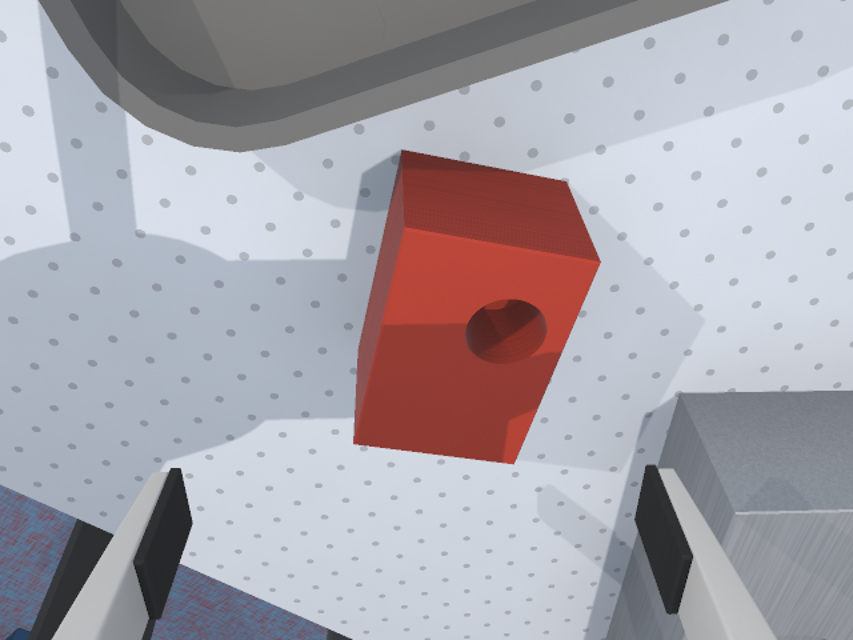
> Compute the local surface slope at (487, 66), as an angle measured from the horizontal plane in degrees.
0
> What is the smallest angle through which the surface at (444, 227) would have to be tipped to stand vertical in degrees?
1
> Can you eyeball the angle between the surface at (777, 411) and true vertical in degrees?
0
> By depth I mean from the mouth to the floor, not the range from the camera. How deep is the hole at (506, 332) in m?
0.02
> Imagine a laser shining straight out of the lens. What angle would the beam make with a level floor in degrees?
53
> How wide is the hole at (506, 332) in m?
0.02
